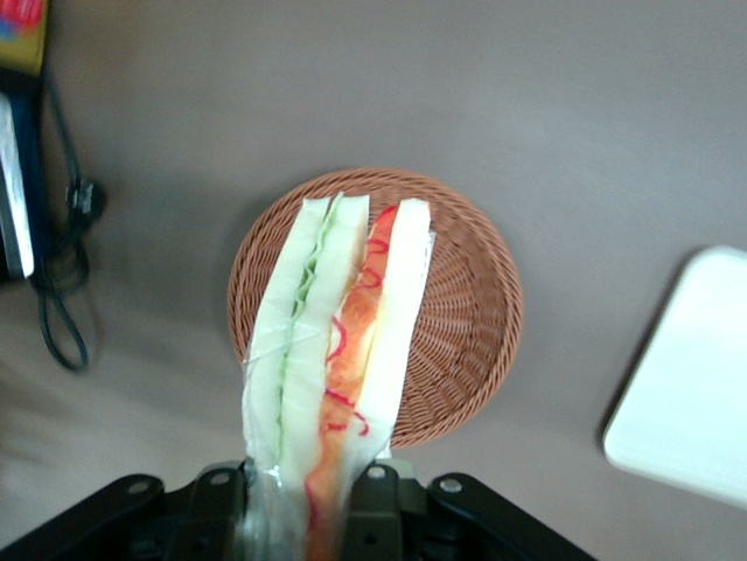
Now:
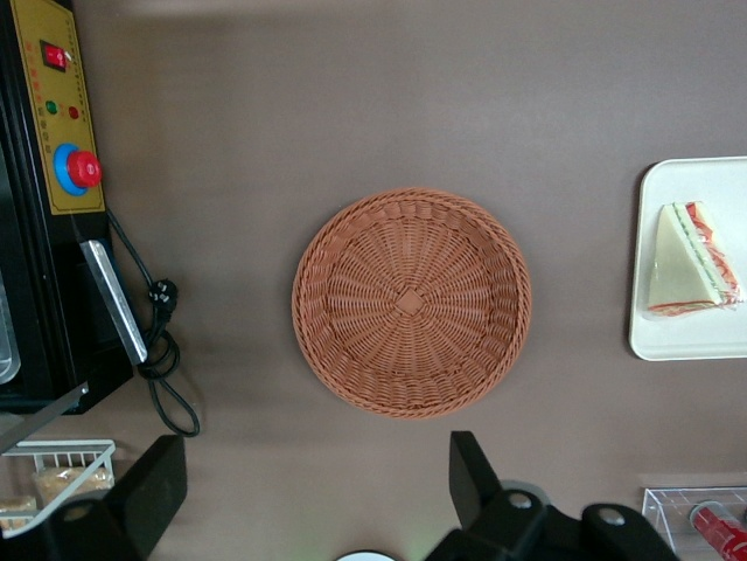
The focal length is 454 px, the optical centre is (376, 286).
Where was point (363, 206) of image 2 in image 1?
[357, 177]
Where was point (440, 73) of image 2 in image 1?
[505, 49]
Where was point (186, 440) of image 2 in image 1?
[68, 373]
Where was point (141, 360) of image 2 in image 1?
[24, 269]
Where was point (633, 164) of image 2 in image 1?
[684, 237]
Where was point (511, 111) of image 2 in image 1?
[572, 127]
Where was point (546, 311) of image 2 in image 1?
[525, 371]
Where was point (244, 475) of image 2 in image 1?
[124, 433]
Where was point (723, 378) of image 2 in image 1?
[688, 508]
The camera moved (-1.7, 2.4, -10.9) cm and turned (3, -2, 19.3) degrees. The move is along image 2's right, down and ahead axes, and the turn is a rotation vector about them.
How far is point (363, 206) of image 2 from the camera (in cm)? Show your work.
Same point in image 1: (357, 177)
Lens distortion: small
Corrected for the turn = (357, 177) rotated by (-3, 2, -19.3) degrees = (342, 211)
Disparity in x = 342 - 363 = -21 px
Pixels from centre = 342 - 376 = -34 px
Depth = (focal length * move right - pixels from centre * move ahead) / disparity = (454 * (-1.7) - (-34) * (-10.9)) / (-21) = (-771.8 - 370.6) / (-21) = -1142.4 / (-21) = 54.4 cm
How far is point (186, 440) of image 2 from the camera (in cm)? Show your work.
Same point in image 1: (68, 373)
Lens distortion: small
Corrected for the turn = (68, 373) rotated by (-3, 2, -19.3) degrees = (135, 490)
Disparity in x = 135 - 186 = -51 px
Pixels from centre = 135 - 376 = -241 px
Depth = (focal length * move right - pixels from centre * move ahead) / disparity = (454 * (-1.7) - (-241) * (-10.9)) / (-51) = (-771.8 - 2626.9) / (-51) = -3398.7 / (-51) = 66.6 cm
